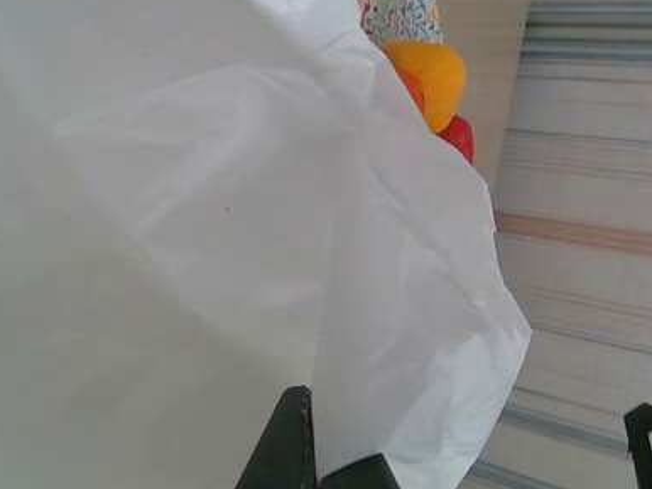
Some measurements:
**Question:** Can you see whether the point at (73, 326) or the point at (473, 34) is farther from the camera?
**Answer:** The point at (473, 34).

**Question:** What's the range from the camera to the point at (125, 12) (cm)?
**Answer:** 26.1 centimeters.

**Question:** In terms of distance from the camera, does the point at (147, 360) exceed the point at (5, 309)? Yes or no?
**Answer:** Yes.

**Question:** Taking 41 centimeters as the threshold, is the point at (179, 115) beyond it from the camera? Yes or no?
**Answer:** No.

